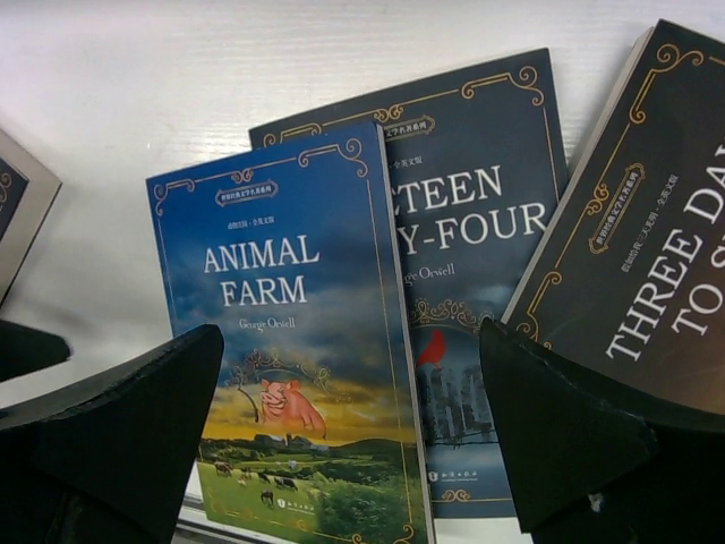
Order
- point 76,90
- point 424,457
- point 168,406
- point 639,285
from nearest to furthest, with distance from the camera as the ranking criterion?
point 168,406 → point 639,285 → point 424,457 → point 76,90

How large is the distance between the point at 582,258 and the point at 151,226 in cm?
23.1

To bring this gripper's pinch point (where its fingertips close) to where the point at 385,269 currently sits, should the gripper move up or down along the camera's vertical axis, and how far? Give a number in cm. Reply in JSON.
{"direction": "up", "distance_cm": 2.2}

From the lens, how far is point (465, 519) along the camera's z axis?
0.768 feet

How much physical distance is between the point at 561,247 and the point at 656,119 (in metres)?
0.061

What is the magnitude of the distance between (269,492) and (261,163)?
176 millimetres

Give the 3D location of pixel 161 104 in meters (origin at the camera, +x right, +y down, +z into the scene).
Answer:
(-0.115, -0.097, 0.251)

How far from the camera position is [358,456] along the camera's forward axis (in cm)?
21.6

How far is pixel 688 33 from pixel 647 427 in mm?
179

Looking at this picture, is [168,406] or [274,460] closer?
[168,406]

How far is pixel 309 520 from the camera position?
0.233 m

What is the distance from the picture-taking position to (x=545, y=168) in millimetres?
189

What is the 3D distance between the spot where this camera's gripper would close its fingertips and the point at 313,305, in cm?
6.8

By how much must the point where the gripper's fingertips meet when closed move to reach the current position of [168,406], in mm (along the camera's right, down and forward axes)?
(-43, 13, -41)

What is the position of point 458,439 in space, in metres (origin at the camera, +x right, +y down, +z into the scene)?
(0.045, 0.079, 0.214)

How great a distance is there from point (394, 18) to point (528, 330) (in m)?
0.161

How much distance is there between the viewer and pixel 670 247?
179 millimetres

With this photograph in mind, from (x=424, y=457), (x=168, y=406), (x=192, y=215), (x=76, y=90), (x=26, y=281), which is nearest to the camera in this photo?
(x=168, y=406)

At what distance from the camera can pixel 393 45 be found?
0.217 m

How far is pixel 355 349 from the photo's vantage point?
20.9cm

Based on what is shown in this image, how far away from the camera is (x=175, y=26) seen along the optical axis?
9.59 inches

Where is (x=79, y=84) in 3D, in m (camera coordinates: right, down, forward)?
(-0.168, -0.113, 0.261)

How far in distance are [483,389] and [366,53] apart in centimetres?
17.2

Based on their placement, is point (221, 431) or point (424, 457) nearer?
point (424, 457)

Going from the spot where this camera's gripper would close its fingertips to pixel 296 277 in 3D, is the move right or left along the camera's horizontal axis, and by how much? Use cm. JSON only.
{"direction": "left", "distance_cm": 2.8}

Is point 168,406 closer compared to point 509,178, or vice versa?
point 168,406

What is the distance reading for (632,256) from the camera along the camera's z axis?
0.182m
